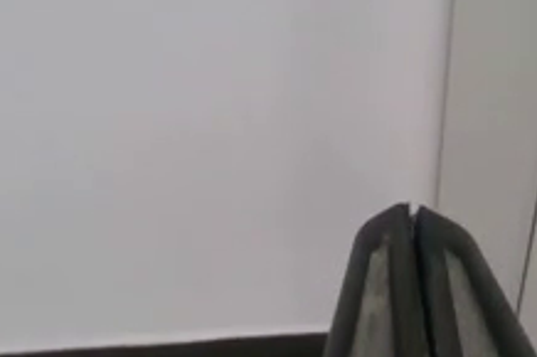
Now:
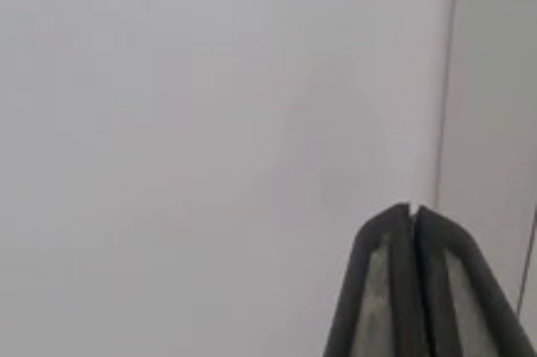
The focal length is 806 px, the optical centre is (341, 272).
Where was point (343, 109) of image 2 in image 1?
out of view
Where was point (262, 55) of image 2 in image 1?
out of view
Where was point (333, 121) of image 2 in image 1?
out of view
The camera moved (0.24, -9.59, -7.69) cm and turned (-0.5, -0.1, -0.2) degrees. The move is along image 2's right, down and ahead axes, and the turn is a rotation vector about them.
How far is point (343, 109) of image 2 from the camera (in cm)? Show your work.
In image 1: out of view, so can't triangulate
Depth by eye ≈ 73.1 cm
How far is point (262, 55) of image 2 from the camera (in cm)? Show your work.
In image 1: out of view, so can't triangulate
Depth by eye ≈ 69.3 cm
